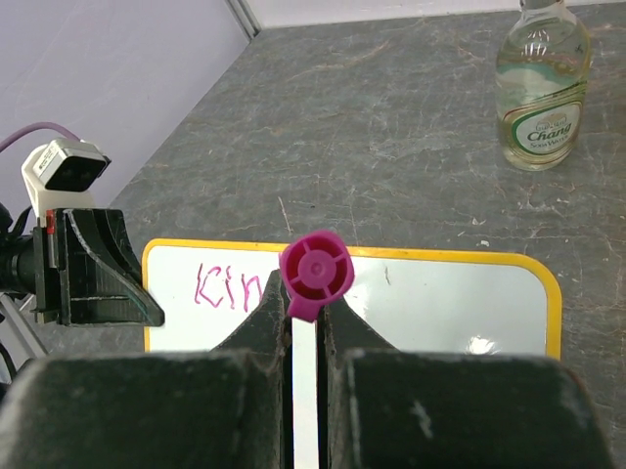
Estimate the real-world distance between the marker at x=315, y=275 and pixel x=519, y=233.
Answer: 0.311 metres
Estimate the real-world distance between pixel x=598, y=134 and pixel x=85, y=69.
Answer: 0.751 metres
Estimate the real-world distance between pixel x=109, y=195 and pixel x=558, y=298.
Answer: 0.763 metres
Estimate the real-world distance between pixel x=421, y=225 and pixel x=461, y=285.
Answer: 0.197 metres
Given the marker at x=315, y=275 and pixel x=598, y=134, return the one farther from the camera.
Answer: pixel x=598, y=134
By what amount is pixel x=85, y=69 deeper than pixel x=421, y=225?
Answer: 0.271 metres
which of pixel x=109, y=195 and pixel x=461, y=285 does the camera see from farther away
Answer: pixel x=109, y=195
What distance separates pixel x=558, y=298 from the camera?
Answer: 0.174 metres
